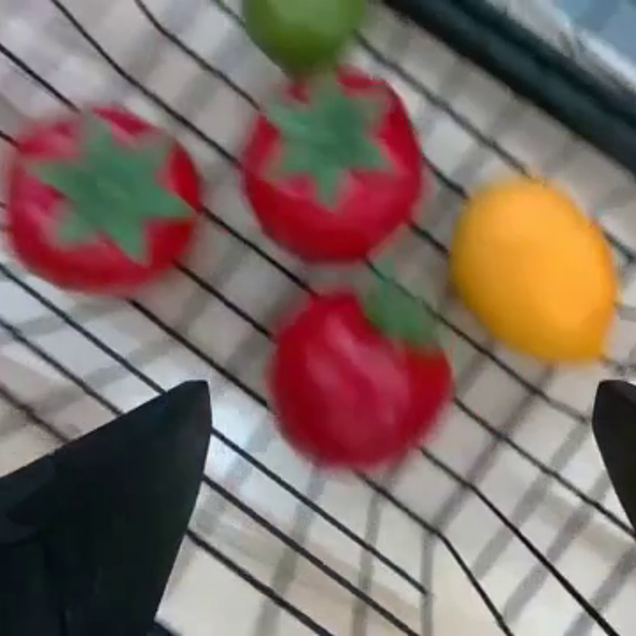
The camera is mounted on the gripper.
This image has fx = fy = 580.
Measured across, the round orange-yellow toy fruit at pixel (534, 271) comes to 6.3 centimetres.
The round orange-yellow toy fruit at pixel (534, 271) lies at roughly 20.1 centimetres from the camera.
